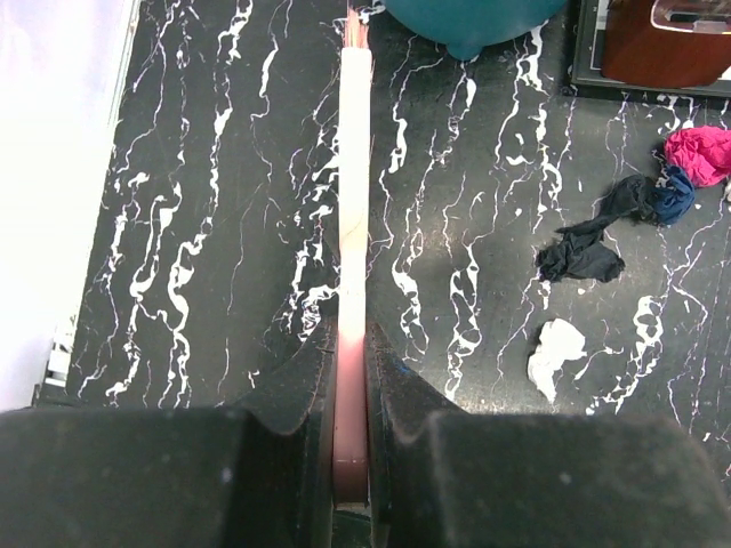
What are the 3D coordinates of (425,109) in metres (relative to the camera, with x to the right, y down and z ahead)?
(0.065, -0.159, 0.422)

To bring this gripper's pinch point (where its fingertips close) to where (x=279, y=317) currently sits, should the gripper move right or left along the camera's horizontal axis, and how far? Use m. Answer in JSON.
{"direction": "left", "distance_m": 0.073}

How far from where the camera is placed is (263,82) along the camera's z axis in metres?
0.44

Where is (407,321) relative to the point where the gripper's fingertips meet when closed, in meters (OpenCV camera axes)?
(0.048, 0.022, 0.267)

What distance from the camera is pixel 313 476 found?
0.07m

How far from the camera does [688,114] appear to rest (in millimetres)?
396

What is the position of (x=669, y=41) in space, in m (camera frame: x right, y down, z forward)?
(0.233, -0.176, 0.329)

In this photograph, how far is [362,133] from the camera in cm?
14.2

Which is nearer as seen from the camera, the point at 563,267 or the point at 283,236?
the point at 563,267

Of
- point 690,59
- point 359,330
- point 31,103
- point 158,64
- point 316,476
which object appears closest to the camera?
point 316,476

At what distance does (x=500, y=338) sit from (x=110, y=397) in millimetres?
385

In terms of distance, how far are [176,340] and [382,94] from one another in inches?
12.28

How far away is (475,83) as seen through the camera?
417 millimetres

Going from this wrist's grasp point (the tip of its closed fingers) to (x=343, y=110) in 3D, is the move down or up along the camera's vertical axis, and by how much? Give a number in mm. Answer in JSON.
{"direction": "up", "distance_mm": 72}

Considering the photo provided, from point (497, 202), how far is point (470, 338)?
5.02 inches

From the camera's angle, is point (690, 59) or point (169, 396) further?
point (169, 396)

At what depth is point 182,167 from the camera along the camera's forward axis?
0.45m

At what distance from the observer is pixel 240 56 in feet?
1.45

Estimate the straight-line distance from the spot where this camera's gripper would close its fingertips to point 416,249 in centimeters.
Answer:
27.8

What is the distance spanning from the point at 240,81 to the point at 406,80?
16.4cm

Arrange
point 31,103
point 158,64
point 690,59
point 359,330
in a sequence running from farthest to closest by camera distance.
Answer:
point 158,64 > point 31,103 > point 690,59 > point 359,330

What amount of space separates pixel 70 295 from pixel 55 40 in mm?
247

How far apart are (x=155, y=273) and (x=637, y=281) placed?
454 millimetres

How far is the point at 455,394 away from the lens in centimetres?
41.0

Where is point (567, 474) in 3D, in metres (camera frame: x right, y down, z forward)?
(0.015, 0.014, 0.031)

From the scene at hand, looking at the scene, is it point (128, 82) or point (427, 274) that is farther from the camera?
point (128, 82)

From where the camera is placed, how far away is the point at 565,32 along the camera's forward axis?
410 mm
